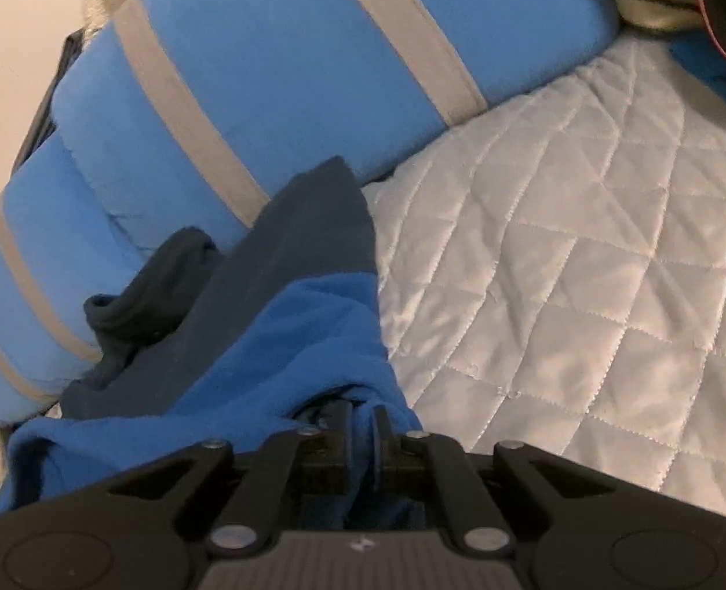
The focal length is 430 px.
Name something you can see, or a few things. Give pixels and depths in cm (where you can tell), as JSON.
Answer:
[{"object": "darker navy band", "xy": [303, 231]}, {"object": "quilted bedspread", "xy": [623, 265], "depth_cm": 18.7}]

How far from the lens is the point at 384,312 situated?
0.284m

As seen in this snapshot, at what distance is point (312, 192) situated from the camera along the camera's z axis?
12.27 inches

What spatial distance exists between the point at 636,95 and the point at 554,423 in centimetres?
24.8

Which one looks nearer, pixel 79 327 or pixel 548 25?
pixel 548 25

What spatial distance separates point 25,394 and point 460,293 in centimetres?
73.4

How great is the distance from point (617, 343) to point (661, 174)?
115 millimetres

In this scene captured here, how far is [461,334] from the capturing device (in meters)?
0.231

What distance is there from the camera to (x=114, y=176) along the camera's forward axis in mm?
399

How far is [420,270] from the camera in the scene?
11.01 inches

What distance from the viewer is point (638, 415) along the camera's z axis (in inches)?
5.66

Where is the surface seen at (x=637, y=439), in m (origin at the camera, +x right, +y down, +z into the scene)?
(0.109, 0.056, 0.138)

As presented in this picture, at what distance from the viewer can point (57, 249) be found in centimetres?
45.3

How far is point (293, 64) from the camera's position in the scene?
0.318 meters

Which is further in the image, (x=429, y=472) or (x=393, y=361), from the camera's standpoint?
(x=393, y=361)

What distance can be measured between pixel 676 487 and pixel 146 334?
42.3 centimetres

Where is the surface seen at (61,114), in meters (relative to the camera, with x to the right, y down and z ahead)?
(-0.353, -0.217, 0.380)

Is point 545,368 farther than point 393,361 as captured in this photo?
No
